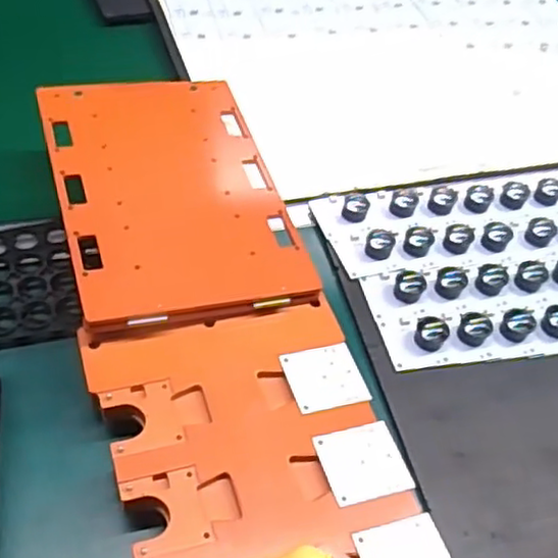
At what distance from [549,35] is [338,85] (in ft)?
0.908

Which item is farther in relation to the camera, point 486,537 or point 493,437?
point 493,437

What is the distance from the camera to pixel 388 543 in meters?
0.367

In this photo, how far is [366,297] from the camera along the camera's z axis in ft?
1.702

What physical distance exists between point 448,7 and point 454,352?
48.1 cm

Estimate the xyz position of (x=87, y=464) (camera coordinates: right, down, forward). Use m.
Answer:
(-0.119, 0.115, 0.409)

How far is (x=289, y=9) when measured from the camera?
2.507ft

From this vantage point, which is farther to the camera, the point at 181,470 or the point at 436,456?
the point at 436,456

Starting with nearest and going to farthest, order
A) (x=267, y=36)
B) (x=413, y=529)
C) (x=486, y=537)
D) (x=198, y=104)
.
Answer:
(x=413, y=529)
(x=486, y=537)
(x=198, y=104)
(x=267, y=36)

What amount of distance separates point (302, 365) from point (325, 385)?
0.063 feet

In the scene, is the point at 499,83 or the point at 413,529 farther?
the point at 499,83

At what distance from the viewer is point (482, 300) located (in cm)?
52.8

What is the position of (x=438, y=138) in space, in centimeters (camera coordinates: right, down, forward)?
(14.7, -13.1, 66.0)

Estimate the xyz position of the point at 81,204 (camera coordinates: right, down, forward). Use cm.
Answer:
(-13.7, -5.1, 46.6)

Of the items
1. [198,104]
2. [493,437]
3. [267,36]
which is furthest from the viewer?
[267,36]

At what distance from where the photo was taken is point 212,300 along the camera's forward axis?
43.8 cm

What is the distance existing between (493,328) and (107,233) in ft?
0.920

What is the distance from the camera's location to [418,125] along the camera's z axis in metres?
0.667

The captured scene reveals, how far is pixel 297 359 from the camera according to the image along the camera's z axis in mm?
438

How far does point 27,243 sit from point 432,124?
392 mm

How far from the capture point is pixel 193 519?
360 mm

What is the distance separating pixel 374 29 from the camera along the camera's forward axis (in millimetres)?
761

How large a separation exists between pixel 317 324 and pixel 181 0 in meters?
0.452
